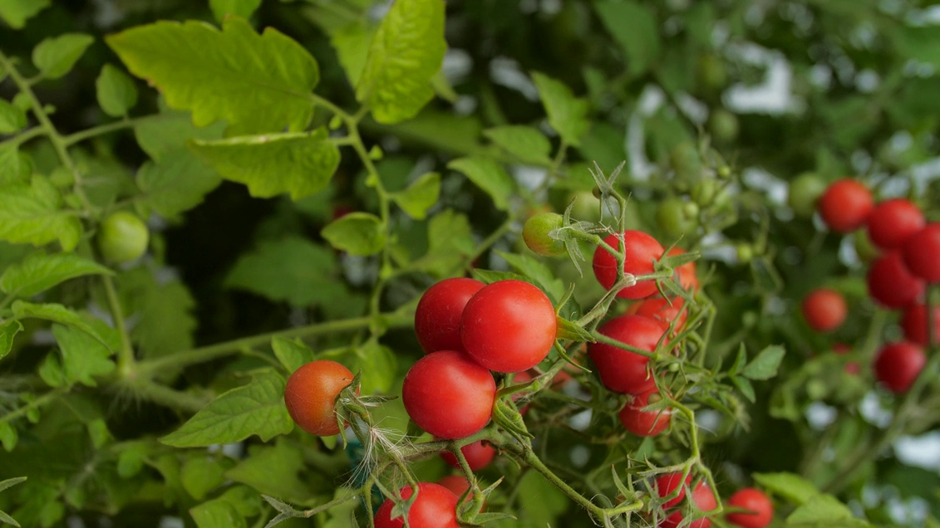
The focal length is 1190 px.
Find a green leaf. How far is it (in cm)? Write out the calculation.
Position in the image: (225, 72)
Edge pixels: (106, 38), (310, 95)
Apparent span = √((310 - 106)² + (95 - 38)²) = 212 px
Actual span ≈ 6.3 cm
Distance from the camera = focal length · actual span / apparent span = 1190 · 6.3 / 212 = 35.4 cm
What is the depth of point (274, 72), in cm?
36.1
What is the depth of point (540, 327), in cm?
28.6
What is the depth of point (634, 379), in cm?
31.6
